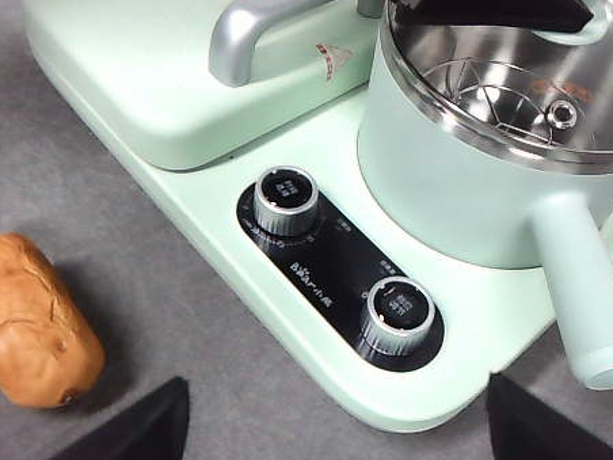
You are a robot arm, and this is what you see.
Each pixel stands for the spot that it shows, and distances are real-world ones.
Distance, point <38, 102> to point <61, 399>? 23.3cm.
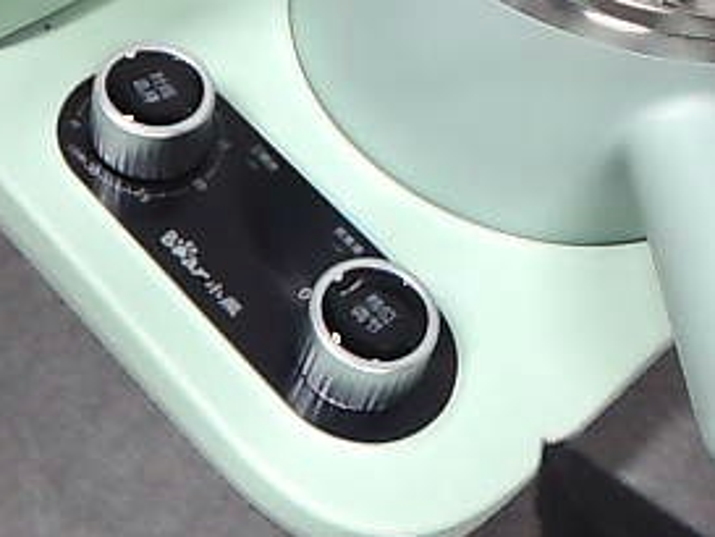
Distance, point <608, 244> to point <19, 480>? 17.8cm.
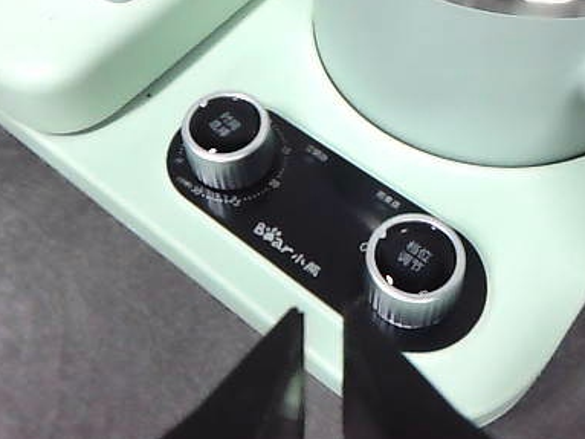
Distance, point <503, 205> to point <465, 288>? 3.8cm.
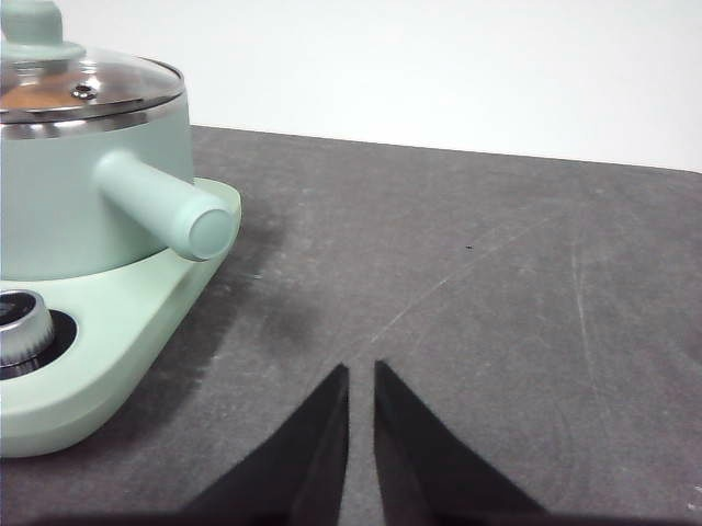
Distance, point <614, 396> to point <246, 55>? 60.8cm.
